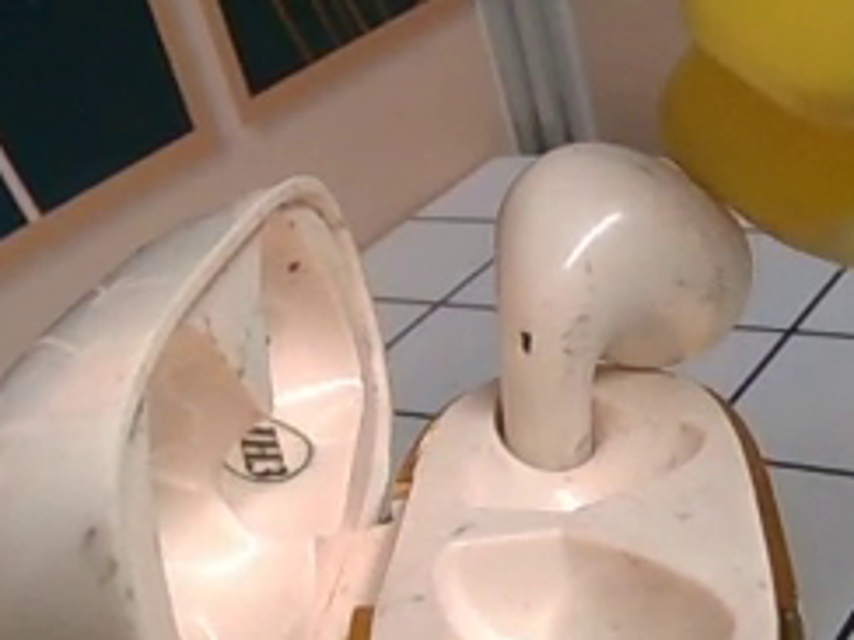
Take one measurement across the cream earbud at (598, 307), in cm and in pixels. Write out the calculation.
Real span ≈ 1.5 cm
Edges: (504, 200), (652, 368)
Apparent span = √((652 − 504)² + (368 − 200)²) = 224 px
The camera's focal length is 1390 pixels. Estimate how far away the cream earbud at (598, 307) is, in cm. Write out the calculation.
Depth = focal length × real span ÷ apparent span = 1390 × 1.5 ÷ 224 = 9.3 cm
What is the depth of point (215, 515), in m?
0.089
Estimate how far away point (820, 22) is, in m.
0.080
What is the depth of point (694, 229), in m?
0.090
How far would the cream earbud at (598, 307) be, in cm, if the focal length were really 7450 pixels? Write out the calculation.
Depth = focal length × real span ÷ apparent span = 7450 × 1.5 ÷ 224 = 49.9 cm
